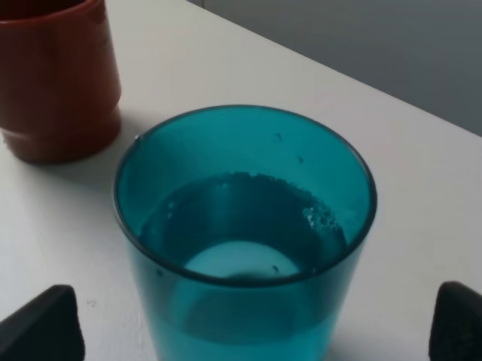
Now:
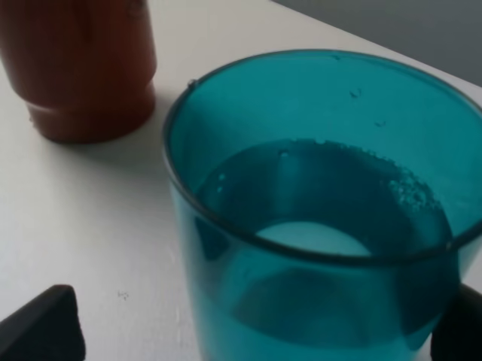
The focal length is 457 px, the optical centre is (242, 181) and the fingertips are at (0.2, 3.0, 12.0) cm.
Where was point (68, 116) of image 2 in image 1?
[39, 140]
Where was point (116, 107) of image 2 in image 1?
[84, 132]
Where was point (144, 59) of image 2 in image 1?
[110, 88]
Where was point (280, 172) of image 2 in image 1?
[221, 200]
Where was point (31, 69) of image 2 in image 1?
[5, 101]
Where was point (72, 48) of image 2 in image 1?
[43, 83]
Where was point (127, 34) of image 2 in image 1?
[93, 68]
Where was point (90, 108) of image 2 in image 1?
[60, 133]
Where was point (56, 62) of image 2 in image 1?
[28, 95]
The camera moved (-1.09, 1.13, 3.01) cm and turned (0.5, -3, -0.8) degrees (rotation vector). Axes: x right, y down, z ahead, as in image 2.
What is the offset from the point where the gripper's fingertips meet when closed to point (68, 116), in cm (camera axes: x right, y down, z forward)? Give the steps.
In image 1: (39, 140)
Lens distortion: small
Without the rotation = (39, 140) rotated by (-0.5, 3, 0.8) degrees = (68, 142)
Disparity in y = 142 − 116 = 26 px
Pixels from centre = 142 − 181 = -39 px
Depth = (focal length × move down − pixels from centre × move ahead) ÷ disparity = (457 × 1.13 − (-39) × 3.01) ÷ 26 = (516.41 − (-117.39)) ÷ 26 = 633.8 ÷ 26 = 24.4 cm
Right of the camera = (x − centre x) × depth ÷ focal length = (68 − 242) × 24.4 ÷ 457 = -9.3 cm
Down from the camera = (y − centre y) × depth ÷ focal length = (116 − 181) × 24.4 ÷ 457 = -3.5 cm
From the fingertips = (right, down, depth) − fingertips = (-9.3, -3.5, 24.4) − (0.2, 3.0, 12.0) = (-9.5, -6.5, 12.4) cm
Would the fingertips close on that exact spot? no
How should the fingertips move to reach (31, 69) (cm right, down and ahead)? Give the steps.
In image 1: (5, 101)
Lens distortion: small
Without the rotation = (5, 101) rotated by (-0.5, 3, 0.8) degrees = (36, 104)
Disparity in y = 104 − 69 = 35 px
Pixels from centre = 104 − 181 = -77 px
Depth = (focal length × move down − pixels from centre × move ahead) ÷ disparity = (457 × 1.13 − (-77) × 3.01) ÷ 35 = (516.41 − (-231.77)) ÷ 35 = 748.18 ÷ 35 = 21.4 cm
Right of the camera = (x − centre x) × depth ÷ focal length = (31 − 242) × 21.4 ÷ 457 = -9.9 cm
Down from the camera = (y − centre y) × depth ÷ focal length = (69 − 181) × 21.4 ÷ 457 = -5.2 cm
From the fingertips = (right, down, depth) − fingertips = (-9.9, -5.2, 21.4) − (0.2, 3.0, 12.0) = (-10.1, -8.2, 9.4) cm
Would the fingertips close on that exact spot? no
